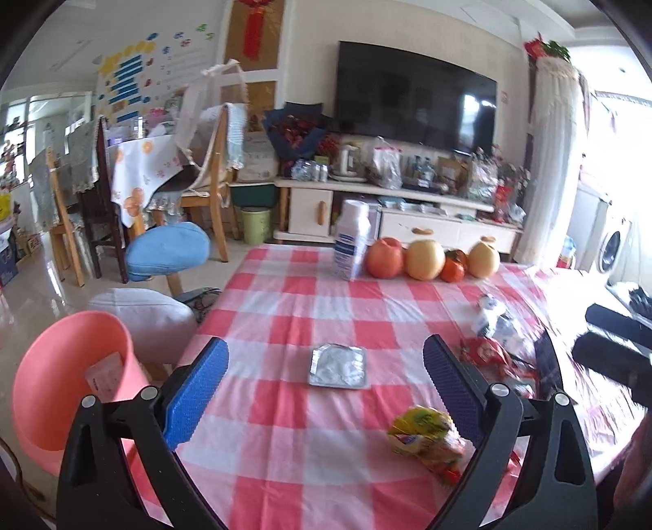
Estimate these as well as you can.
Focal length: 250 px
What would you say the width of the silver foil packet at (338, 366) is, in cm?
about 6.0 cm
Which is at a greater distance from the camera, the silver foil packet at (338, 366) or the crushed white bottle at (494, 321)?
the crushed white bottle
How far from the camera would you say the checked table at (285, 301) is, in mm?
about 376 mm
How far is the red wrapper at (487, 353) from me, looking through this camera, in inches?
about 10.2 in
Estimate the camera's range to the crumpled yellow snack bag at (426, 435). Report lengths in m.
about 0.157 m
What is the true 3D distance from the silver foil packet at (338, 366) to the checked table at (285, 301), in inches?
about 5.9 in
